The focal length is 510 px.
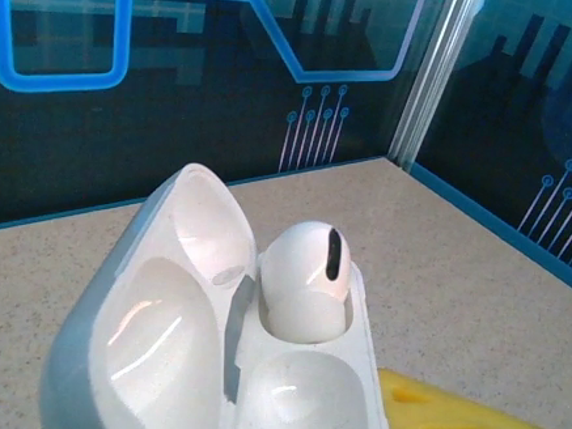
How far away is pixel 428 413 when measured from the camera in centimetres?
7.2

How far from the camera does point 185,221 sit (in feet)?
0.265

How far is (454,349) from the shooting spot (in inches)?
21.68

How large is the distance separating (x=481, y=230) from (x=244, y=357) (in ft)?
2.538

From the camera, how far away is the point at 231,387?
6.6 centimetres

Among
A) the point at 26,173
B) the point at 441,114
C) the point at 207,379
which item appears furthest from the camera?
the point at 441,114

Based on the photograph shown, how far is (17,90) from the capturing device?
507mm

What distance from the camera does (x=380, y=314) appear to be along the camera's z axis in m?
0.569

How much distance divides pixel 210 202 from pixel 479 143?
843 millimetres

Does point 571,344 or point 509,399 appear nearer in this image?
point 509,399

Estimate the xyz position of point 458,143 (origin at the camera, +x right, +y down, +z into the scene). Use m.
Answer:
(0.301, -0.124, 0.883)

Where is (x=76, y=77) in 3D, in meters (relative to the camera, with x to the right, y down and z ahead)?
(-0.221, -0.144, 0.535)

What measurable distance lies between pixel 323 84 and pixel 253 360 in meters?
0.724

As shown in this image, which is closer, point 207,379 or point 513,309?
point 207,379

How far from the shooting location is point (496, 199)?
845 mm

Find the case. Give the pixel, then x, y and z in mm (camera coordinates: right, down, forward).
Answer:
(155, 366), at (-15, 17, 58)

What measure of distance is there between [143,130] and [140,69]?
0.077 m

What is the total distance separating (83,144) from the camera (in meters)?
0.583
